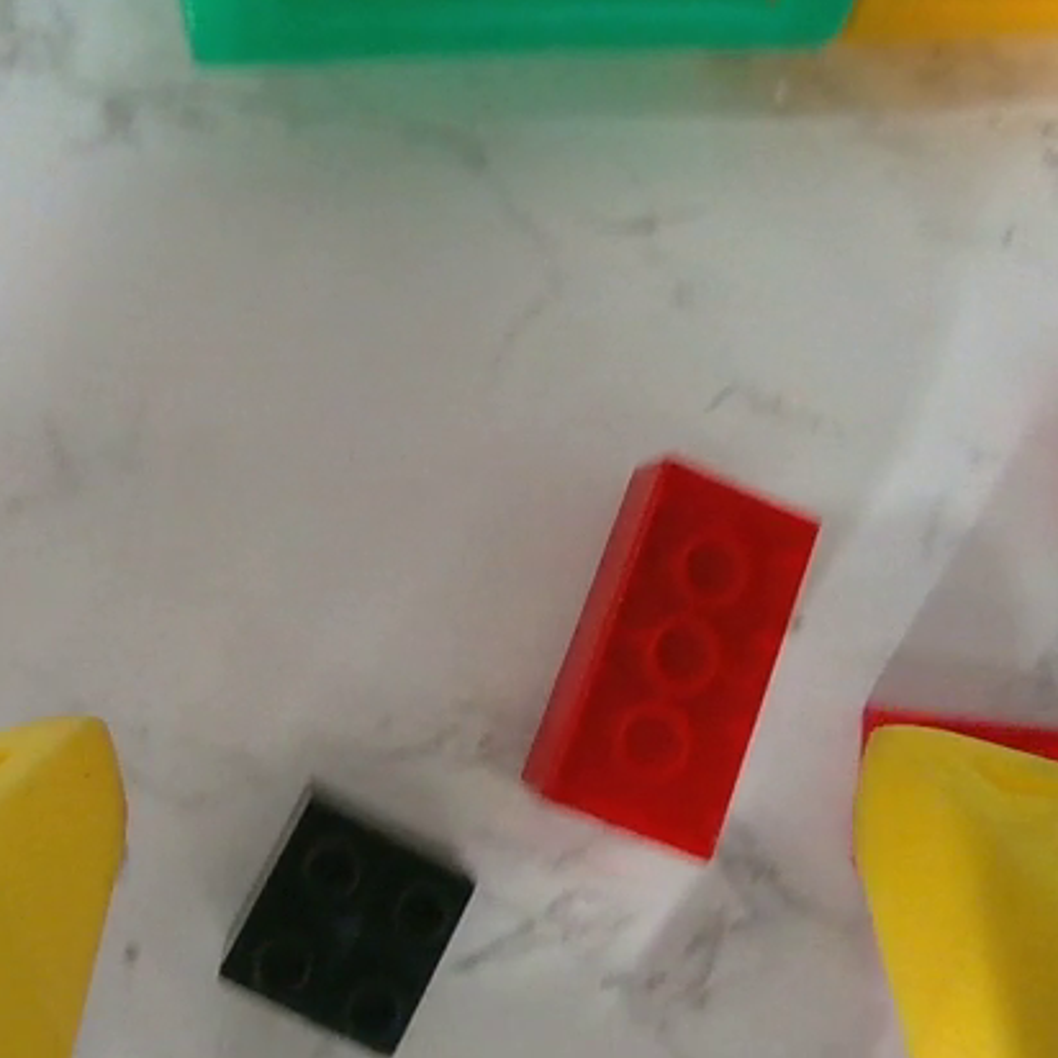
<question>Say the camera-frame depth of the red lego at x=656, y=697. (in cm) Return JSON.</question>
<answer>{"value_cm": 17.5}</answer>
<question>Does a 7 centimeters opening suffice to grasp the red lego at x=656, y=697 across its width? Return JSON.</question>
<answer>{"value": true}</answer>
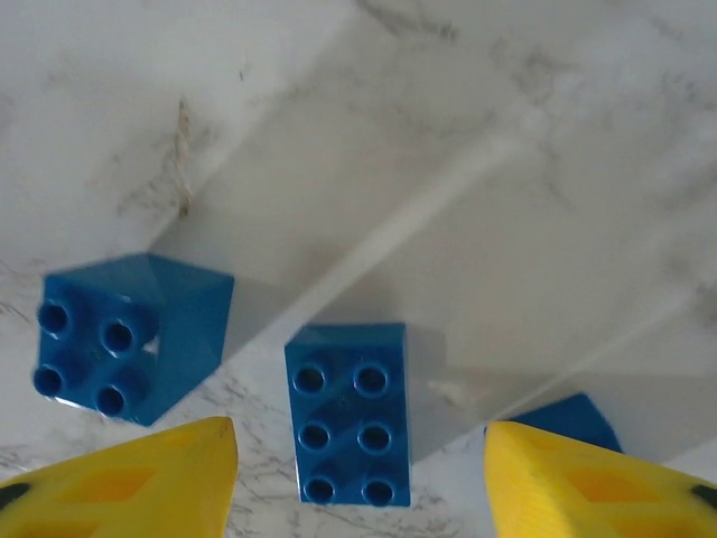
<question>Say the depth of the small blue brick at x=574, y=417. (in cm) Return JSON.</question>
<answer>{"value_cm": 11.9}</answer>
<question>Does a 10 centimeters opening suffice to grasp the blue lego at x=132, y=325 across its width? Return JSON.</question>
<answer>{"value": true}</answer>
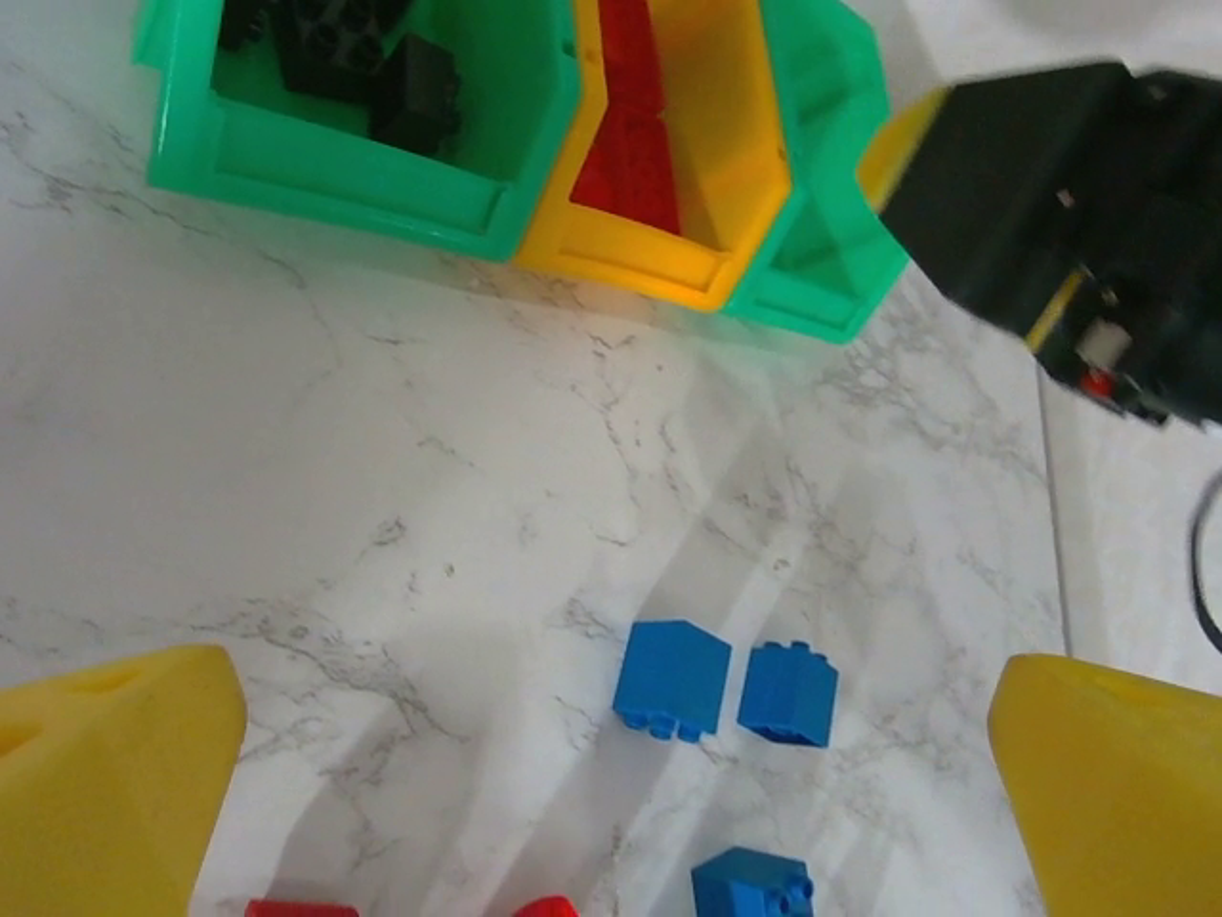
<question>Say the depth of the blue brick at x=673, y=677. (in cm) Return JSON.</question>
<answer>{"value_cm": 29.5}</answer>
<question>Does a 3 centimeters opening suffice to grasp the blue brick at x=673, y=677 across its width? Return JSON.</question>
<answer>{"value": false}</answer>
